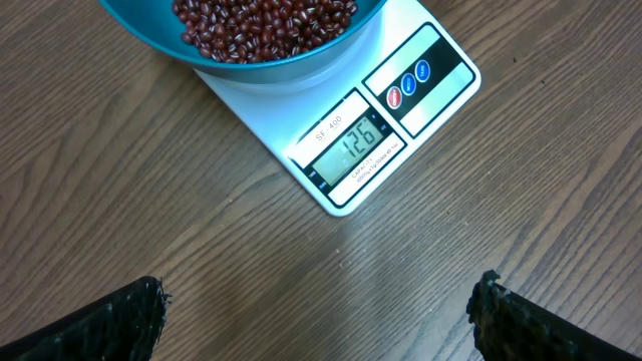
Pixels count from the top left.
Q: How far ahead of the fingertips, along the gripper's axis, is the scale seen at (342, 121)? A rough figure will do. Reply in plain English.
A: The fingertips would draw even with the scale after a forward move of 6 inches.
